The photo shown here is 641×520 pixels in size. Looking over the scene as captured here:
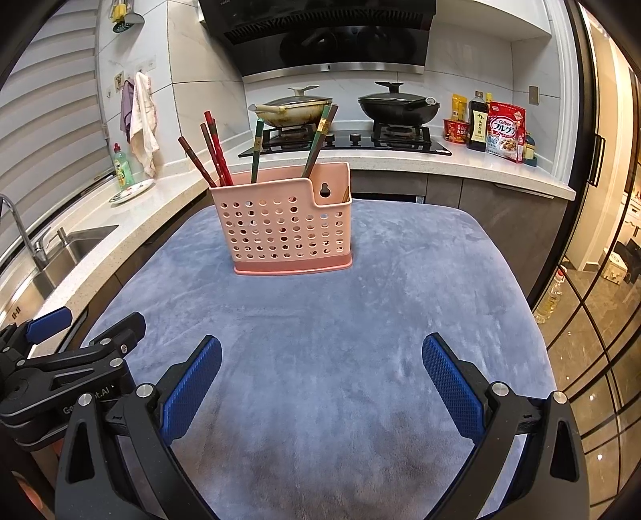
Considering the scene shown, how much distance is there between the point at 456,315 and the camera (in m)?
0.29

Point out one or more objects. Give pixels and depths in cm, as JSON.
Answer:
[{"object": "caddy", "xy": [285, 232], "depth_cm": 33.0}]

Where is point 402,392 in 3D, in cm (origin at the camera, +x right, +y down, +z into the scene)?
(8.1, 12.5, 22.0)

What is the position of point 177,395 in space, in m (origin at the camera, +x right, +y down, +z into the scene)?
(-0.051, 0.045, 0.069)

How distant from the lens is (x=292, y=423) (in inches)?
8.01

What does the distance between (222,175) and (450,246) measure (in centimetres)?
39.4

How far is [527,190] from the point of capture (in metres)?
0.59

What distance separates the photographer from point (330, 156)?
0.69 m

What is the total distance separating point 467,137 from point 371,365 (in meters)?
1.07

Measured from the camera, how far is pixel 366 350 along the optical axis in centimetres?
26.4

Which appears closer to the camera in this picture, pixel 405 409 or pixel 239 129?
pixel 405 409

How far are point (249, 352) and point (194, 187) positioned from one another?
0.57 m

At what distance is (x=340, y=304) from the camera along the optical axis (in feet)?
1.05

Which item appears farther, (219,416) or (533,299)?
(533,299)

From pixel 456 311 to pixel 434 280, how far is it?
6.3 centimetres

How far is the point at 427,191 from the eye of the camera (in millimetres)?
709

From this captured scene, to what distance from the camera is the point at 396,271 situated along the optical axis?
1.186 feet

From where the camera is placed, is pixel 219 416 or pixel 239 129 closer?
pixel 219 416
